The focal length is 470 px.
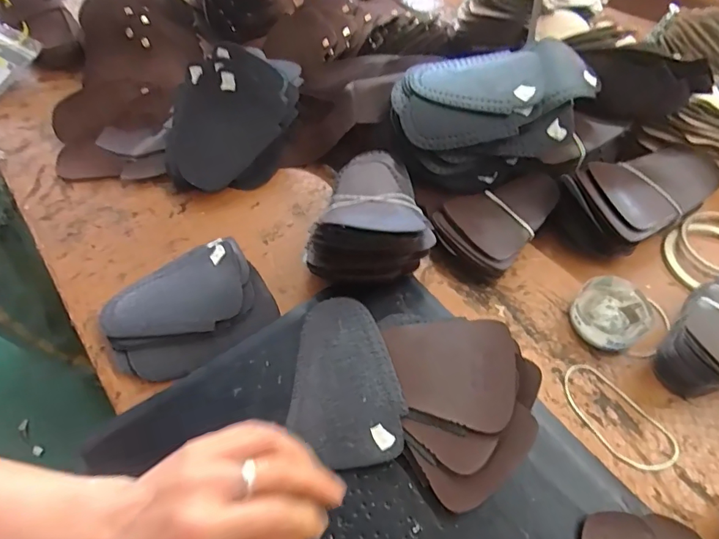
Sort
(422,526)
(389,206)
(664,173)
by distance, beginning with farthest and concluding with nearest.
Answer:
(664,173) → (389,206) → (422,526)

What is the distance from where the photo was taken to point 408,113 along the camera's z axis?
0.489 metres

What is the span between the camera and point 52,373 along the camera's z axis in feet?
4.358

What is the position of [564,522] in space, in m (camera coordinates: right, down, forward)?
(0.145, 0.180, 0.336)

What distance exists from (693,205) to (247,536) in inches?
20.14

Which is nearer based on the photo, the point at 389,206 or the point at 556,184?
the point at 389,206

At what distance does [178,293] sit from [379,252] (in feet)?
0.639

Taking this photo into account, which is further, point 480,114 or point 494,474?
point 480,114

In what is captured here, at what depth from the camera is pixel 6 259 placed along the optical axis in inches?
25.18

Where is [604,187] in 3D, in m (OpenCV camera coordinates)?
(0.262, -0.087, 0.506)

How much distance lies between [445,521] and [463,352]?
0.123 metres

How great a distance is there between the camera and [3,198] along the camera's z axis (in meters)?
0.573

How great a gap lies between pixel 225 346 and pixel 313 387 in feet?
0.310

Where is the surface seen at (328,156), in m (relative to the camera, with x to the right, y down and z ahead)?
(-0.035, -0.130, 0.543)

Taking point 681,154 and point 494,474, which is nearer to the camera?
point 494,474

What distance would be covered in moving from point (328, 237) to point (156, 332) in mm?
176

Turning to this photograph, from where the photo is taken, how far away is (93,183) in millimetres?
542

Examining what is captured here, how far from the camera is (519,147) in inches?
18.80

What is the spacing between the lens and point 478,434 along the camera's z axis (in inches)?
13.77

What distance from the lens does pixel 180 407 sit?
382mm

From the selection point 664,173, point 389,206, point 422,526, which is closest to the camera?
point 422,526

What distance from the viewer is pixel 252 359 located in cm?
40.3

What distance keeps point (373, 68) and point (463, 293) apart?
0.929 feet
